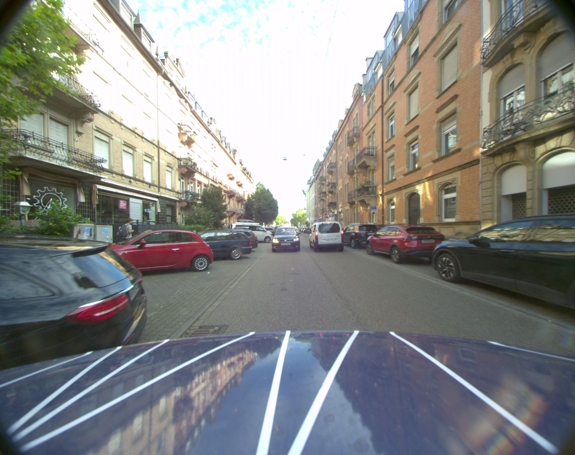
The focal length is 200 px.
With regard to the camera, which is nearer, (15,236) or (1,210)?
(1,210)

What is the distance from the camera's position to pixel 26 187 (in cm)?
894

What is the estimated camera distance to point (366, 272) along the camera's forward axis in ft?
23.6

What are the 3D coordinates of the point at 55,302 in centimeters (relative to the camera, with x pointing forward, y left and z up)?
(156, 181, -56)

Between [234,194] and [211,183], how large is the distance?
33.2 feet

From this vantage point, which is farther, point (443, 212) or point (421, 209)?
point (421, 209)

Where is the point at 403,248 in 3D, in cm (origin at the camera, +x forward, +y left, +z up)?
(743, -423, -67)

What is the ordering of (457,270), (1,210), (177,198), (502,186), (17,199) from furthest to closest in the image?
(177,198)
(17,199)
(502,186)
(1,210)
(457,270)

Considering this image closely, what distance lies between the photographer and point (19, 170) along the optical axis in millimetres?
8800

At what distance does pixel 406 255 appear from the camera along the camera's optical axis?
734cm

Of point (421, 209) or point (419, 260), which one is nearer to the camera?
point (419, 260)

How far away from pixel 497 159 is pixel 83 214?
2015cm

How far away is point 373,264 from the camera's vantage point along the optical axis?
28.2 feet

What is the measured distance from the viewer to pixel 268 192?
53.6 m

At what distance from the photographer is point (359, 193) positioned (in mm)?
20039

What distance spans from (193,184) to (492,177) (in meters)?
27.1

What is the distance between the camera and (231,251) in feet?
31.5

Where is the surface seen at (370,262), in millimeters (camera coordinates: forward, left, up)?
(8922, -3603, -1463)

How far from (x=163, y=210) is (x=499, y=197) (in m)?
22.9

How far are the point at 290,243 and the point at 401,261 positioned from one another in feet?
22.4

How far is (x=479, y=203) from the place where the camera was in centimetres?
853

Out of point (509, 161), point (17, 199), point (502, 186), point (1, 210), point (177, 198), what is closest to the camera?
point (1, 210)

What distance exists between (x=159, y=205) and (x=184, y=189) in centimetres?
553
